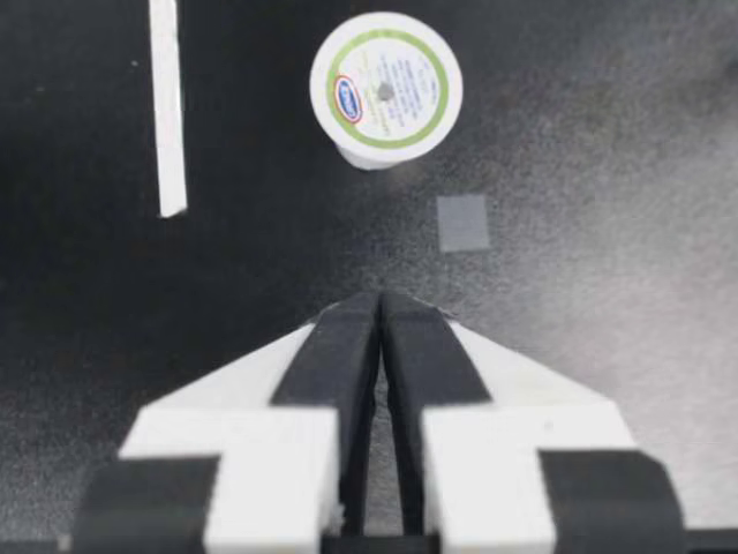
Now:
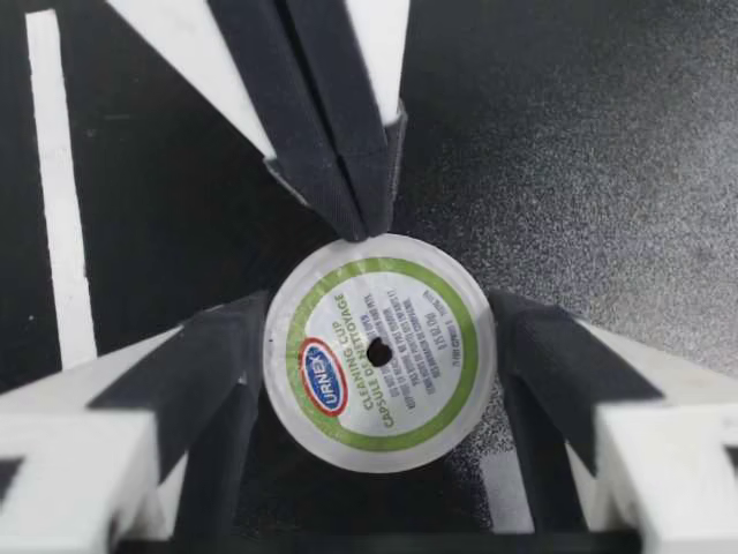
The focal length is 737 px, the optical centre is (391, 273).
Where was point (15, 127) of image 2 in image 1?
out of view
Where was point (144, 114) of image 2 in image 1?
out of view
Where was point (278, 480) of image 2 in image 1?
[301, 189]
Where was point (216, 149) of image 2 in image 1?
out of view
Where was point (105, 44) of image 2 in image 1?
out of view
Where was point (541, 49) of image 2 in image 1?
out of view
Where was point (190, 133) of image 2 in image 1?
out of view
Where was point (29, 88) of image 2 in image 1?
out of view
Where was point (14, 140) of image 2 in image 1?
out of view
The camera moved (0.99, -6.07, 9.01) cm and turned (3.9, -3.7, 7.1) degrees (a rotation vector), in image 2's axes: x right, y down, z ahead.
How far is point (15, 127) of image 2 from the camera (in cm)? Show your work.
Match in image 1: out of view, so can't triangulate
Estimated depth ≈ 19.4 cm
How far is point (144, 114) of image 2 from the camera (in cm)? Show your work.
Match in image 1: out of view, so can't triangulate
Estimated depth ≈ 19.5 cm
